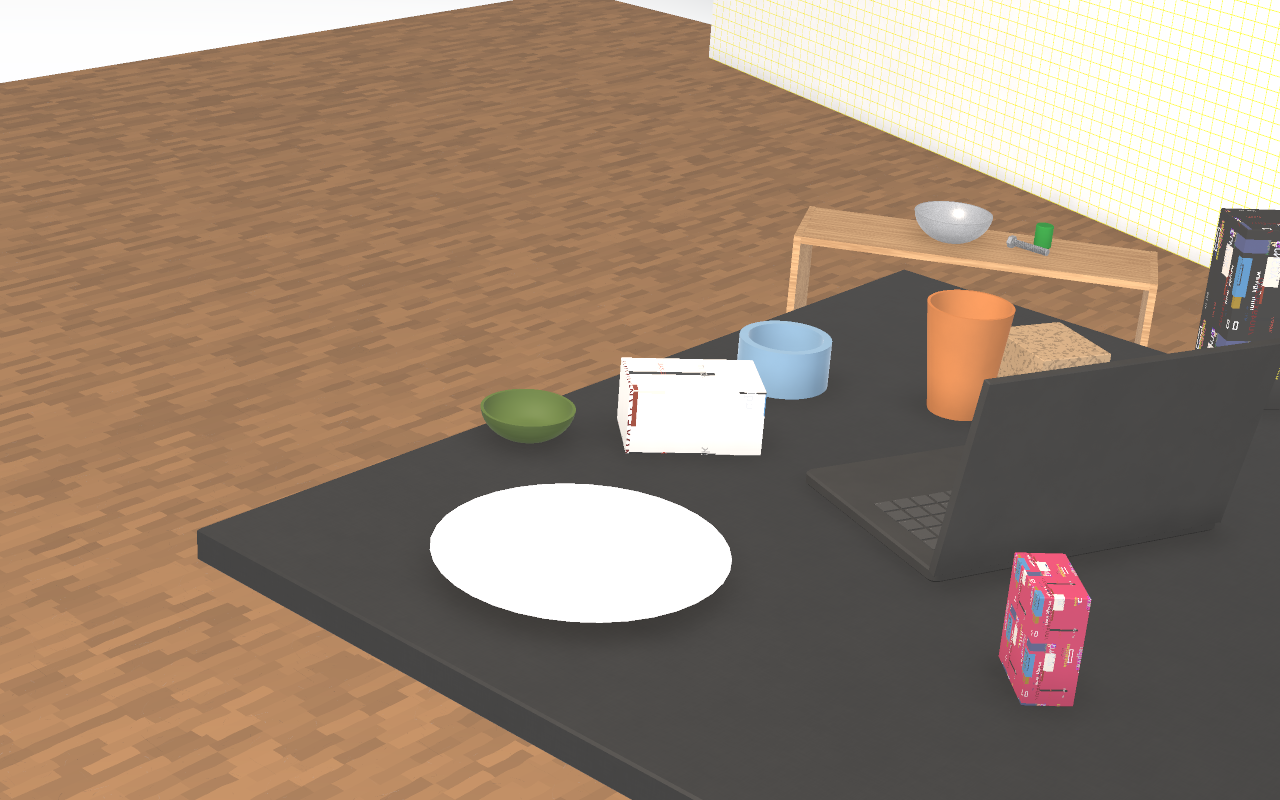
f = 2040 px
What's the depth to the cup @ column 963, row 348? (in m) Answer in a sentence.
=> That's 1.96 m.
I'd like the distance from the camera to the plate @ column 580, row 553. (in m) Answer in a sentence.
=> The depth is 1.68 m.
How far does the camera sit from the spot at pixel column 188, row 442? (in m) Answer in a sentence.
=> The depth is 3.95 m.
If I'm looking through this camera, how far away is the spot at pixel column 1062, row 747? (in m) Tell me briefly.
=> About 1.46 m.
I'd like the distance from the camera to the spot at pixel column 554, row 177. (in m) Tell me briefly.
=> About 5.74 m from the camera.
Kindly provide the distance between the plate @ column 580, row 553 and the box @ column 1044, row 629. (in m) Tell me briefly.
=> Close to 0.40 m.
Guess how far the box @ column 1044, row 629 is from the lens. (in m) Tell me briefly.
=> About 1.48 m from the camera.
Tell me whether the spot at pixel column 1225, row 237 is closer to the camera than the spot at pixel column 549, row 528. Return a boolean.
=> false
